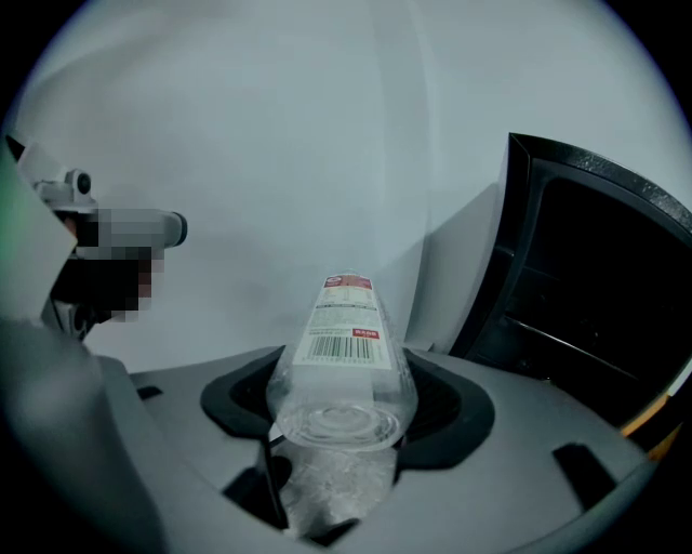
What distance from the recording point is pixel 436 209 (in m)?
0.46

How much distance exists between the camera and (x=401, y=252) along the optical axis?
1.739 ft

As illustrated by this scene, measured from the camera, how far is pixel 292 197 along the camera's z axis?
1.050 ft

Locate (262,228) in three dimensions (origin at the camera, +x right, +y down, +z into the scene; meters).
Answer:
(-0.167, -0.088, 0.300)

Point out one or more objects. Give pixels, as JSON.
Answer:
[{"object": "bottle", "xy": [344, 344]}]

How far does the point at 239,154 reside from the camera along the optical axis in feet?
0.72

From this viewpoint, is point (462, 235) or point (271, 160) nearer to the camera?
point (271, 160)

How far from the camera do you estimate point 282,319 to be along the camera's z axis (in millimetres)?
402

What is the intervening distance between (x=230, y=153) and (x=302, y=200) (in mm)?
171

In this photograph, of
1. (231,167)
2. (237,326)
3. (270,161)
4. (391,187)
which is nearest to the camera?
(231,167)

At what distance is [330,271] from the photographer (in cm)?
46.1

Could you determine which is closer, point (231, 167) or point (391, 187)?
point (231, 167)

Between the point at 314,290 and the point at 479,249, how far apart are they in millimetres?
500

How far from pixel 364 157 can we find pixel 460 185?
284mm

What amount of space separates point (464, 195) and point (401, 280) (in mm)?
342

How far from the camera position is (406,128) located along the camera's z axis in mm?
359

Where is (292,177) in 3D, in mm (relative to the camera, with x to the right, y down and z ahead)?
(-111, -198, 304)

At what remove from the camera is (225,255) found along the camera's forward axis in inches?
10.50
